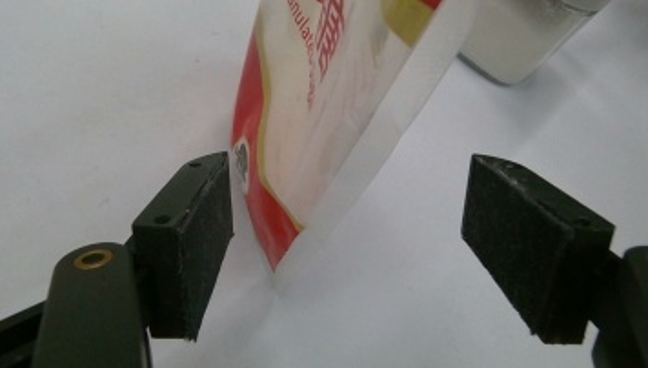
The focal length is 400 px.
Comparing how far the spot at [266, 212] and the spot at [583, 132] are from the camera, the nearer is the spot at [266, 212].
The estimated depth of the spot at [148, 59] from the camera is 21 cm.
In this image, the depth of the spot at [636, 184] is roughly 27 cm.
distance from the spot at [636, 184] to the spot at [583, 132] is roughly 5 cm
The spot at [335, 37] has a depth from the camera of 10 cm.
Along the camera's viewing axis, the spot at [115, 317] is 6 cm out.
